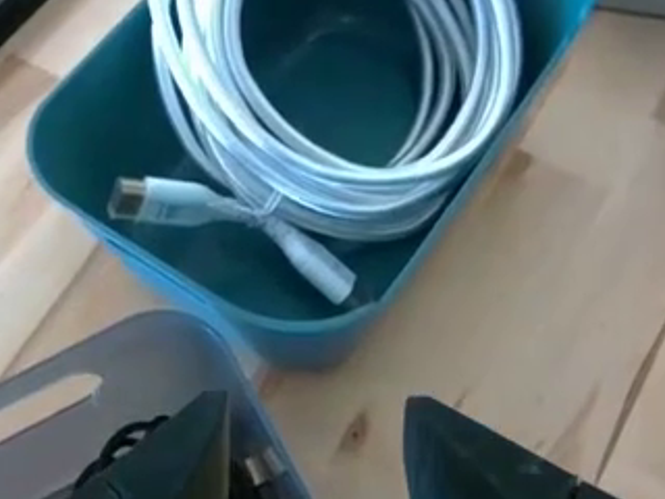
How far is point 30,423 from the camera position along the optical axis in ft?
0.784

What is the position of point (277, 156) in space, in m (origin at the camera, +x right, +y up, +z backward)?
(-0.021, 0.033, -0.247)

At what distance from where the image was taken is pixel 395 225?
278mm

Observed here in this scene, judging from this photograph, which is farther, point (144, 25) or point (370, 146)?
point (370, 146)

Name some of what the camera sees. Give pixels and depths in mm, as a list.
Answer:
- white coil (335, 50): 354 mm
- teal bin (84, 154): 259 mm

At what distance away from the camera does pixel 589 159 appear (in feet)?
1.062

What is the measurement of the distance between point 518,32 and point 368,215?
99mm

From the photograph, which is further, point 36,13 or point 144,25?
point 36,13

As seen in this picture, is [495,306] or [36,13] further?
[36,13]

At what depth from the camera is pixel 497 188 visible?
31.7cm

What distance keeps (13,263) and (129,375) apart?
124 millimetres

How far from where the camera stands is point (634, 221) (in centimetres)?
30.7

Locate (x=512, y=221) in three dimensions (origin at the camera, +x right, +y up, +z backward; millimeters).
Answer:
(78, 12, -308)

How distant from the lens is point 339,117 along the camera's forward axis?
13.17 inches

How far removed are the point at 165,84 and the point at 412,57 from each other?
0.461 feet

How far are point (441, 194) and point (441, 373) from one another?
72 millimetres

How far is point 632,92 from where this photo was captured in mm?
342

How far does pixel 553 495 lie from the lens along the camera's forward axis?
2.85 inches
